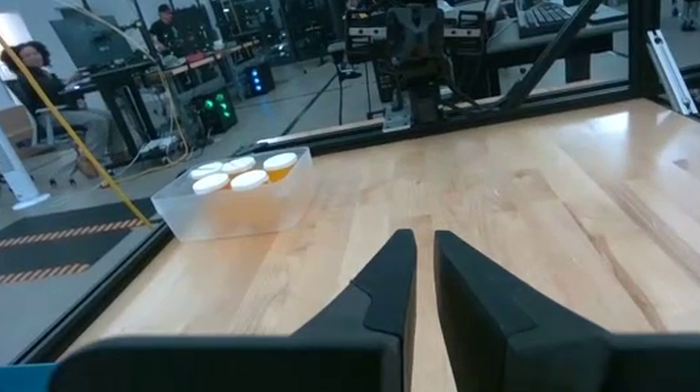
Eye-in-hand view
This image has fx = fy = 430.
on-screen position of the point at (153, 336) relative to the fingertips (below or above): below
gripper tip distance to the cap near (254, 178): 44 cm
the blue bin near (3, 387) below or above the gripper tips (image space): below
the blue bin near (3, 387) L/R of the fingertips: left
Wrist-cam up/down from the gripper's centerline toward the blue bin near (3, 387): down
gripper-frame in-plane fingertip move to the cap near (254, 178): left by 17 cm; down by 12 cm
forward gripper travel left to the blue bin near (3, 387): 11 cm
